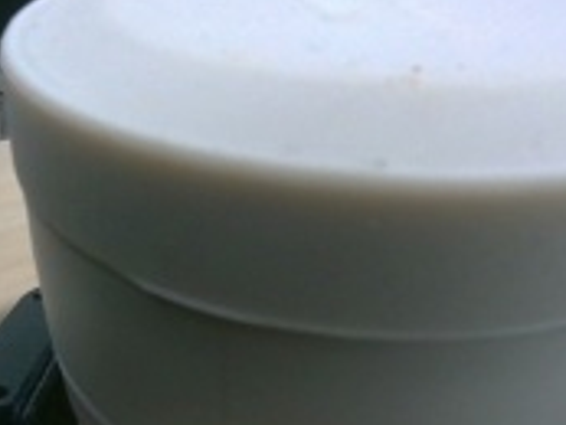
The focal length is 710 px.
Which of the surface at [8, 191] or the white-lidded jar at pixel [374, 256] is the shorter distance from the camera? -> the white-lidded jar at pixel [374, 256]
So how far away from us is the surface at [557, 315] in this picture? -> 5.0 cm
So how far away from us is the surface at [302, 299] in this picture? -> 4.7 cm
